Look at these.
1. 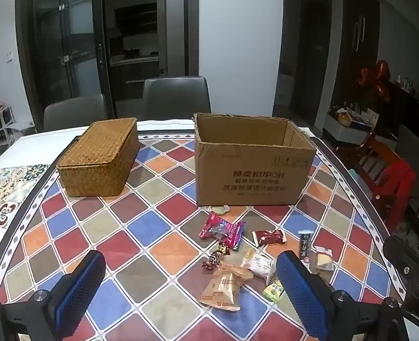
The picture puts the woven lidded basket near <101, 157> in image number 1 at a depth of 410 mm.
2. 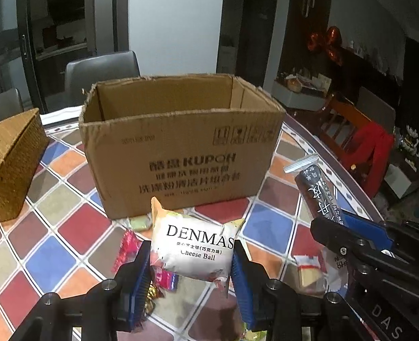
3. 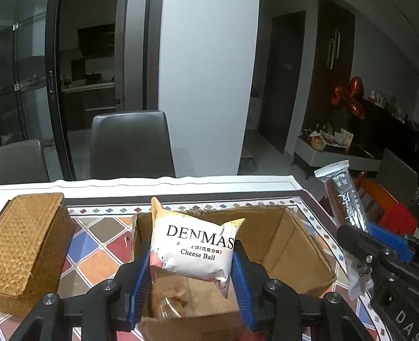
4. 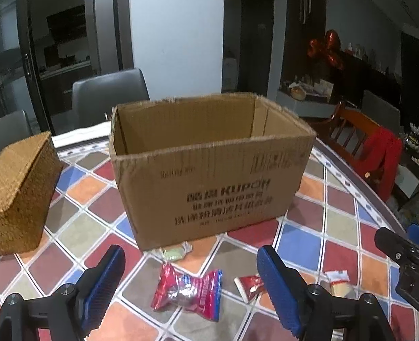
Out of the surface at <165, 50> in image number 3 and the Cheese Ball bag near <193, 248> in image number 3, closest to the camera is the Cheese Ball bag near <193, 248> in image number 3.
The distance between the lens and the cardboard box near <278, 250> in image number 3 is 325 mm.
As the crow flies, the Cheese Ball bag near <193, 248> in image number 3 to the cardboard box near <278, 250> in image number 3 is 281 mm.
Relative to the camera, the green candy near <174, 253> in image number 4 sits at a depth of 247 mm.
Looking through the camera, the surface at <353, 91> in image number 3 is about 2088 mm away.
